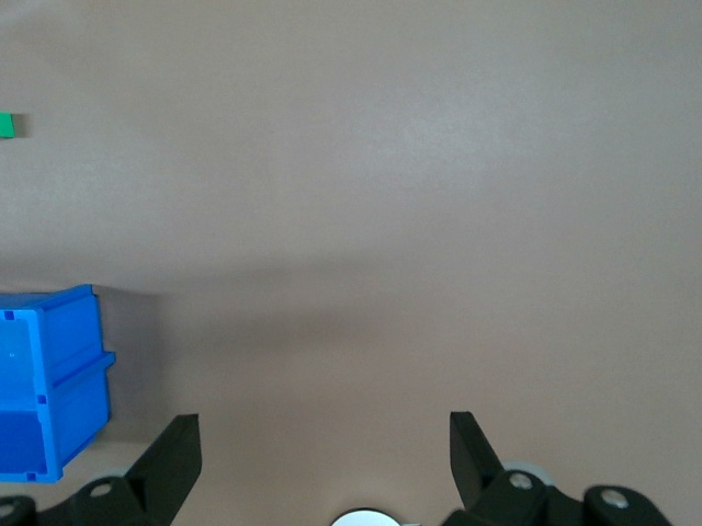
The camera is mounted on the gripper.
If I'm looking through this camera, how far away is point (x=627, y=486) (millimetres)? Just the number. 696
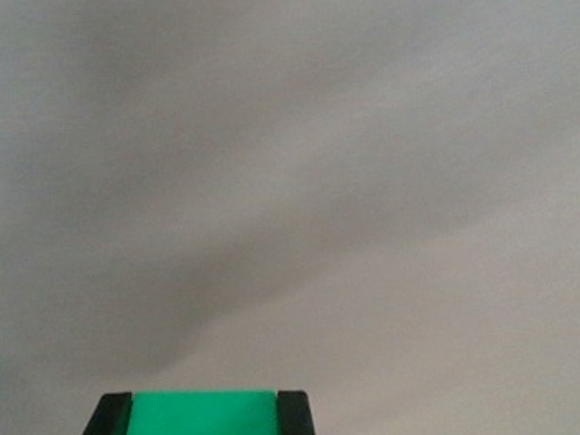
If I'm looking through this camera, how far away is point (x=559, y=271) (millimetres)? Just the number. 254
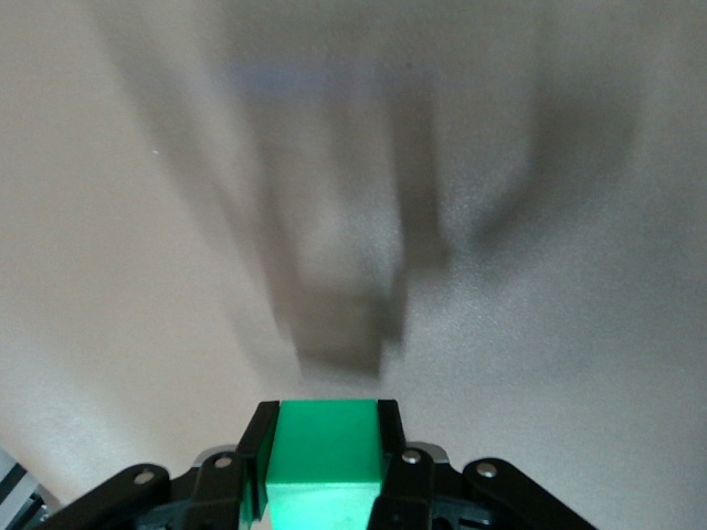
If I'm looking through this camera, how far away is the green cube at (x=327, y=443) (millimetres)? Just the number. 135
